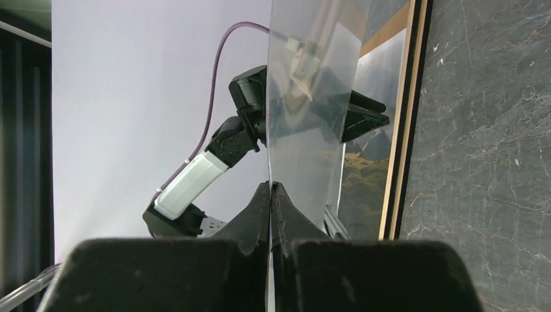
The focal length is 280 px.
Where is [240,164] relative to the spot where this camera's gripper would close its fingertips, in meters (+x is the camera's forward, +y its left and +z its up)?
(0.795, 0.112, -0.007)

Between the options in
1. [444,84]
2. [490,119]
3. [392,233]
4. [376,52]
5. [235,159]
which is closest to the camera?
[490,119]

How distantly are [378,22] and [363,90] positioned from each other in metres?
0.14

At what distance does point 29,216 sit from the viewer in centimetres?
180.8

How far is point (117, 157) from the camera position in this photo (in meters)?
0.94

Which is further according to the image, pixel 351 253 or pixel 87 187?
pixel 87 187

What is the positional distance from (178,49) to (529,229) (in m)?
0.94

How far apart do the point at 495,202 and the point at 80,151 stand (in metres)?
1.09

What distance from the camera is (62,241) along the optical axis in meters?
0.97

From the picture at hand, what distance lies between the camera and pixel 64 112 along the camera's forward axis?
0.92 metres

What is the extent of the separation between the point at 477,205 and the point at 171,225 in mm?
497

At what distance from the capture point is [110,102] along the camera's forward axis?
918 mm

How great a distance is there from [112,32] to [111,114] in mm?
259

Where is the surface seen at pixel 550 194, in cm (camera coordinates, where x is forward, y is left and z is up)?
(19.1, -18.9, -2.5)

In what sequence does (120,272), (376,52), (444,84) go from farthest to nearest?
(376,52), (444,84), (120,272)

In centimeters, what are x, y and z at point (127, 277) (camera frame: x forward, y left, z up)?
(3.1, 1.6, -1.3)

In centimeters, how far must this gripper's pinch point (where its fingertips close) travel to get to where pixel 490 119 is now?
22.2

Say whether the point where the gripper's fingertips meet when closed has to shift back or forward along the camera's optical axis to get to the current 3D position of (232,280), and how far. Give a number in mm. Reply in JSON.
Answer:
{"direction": "back", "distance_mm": 112}

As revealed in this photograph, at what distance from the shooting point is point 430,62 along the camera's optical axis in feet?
1.15

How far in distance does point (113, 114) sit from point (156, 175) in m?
0.24

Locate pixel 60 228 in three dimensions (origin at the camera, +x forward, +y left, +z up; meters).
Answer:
(0.964, 0.739, -0.248)

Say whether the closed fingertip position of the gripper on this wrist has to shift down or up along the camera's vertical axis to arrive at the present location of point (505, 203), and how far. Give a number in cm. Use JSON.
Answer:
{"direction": "down", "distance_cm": 2.1}

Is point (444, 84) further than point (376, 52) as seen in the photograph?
No

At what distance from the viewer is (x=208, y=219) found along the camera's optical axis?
0.62 meters

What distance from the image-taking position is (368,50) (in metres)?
0.59

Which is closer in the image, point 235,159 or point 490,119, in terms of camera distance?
point 490,119

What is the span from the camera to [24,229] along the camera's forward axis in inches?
70.18
